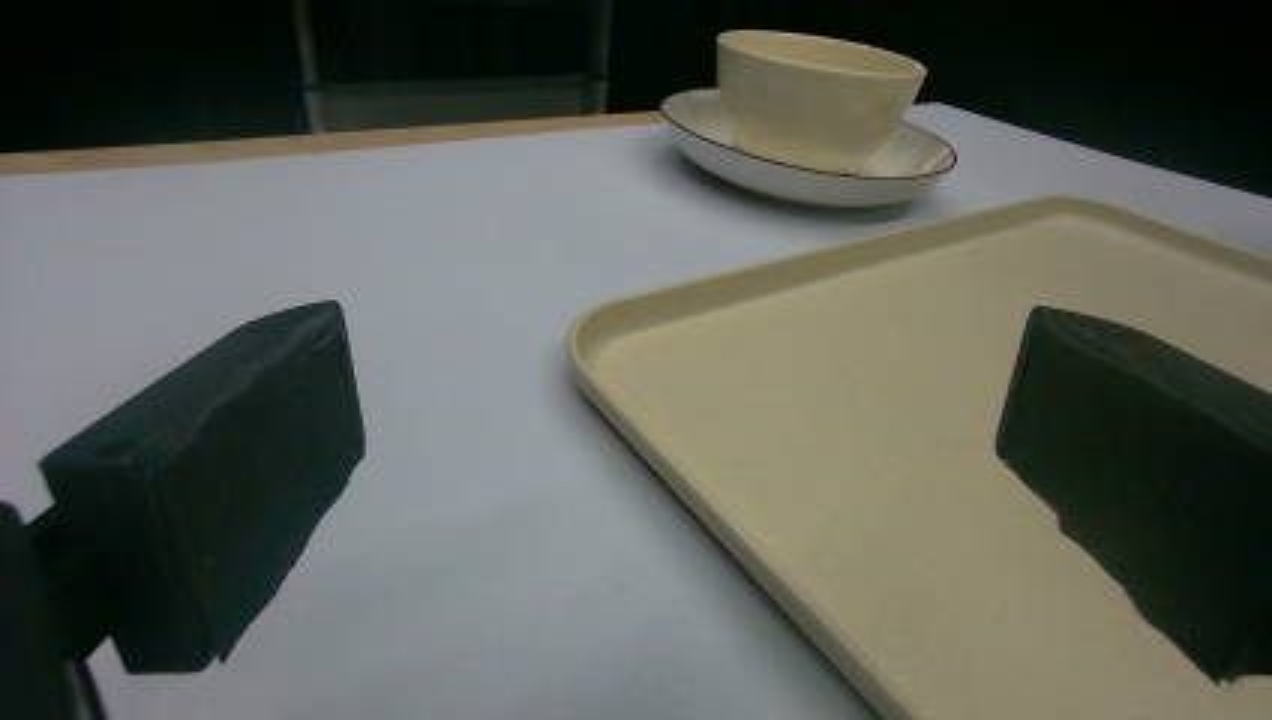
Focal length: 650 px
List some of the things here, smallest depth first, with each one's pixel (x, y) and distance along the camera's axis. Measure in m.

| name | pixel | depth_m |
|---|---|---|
| beige tray | [829, 415] | 0.212 |
| cream cup | [817, 103] | 0.344 |
| white saucer | [913, 160] | 0.413 |

